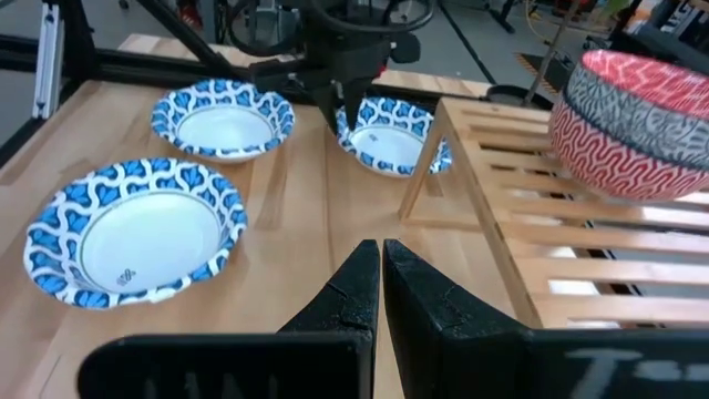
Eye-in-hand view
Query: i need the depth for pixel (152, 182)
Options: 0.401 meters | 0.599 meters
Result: 0.401 meters
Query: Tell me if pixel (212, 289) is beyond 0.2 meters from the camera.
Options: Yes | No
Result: Yes
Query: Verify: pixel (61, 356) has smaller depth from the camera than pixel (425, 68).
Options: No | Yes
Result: Yes
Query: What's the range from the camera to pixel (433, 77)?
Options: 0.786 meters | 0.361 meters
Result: 0.786 meters
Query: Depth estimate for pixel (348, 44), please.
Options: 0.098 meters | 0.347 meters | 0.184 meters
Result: 0.347 meters
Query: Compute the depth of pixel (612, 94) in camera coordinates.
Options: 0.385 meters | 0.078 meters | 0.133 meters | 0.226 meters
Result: 0.226 meters
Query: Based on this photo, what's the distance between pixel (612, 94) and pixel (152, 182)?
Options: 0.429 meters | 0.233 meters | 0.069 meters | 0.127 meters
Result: 0.429 meters
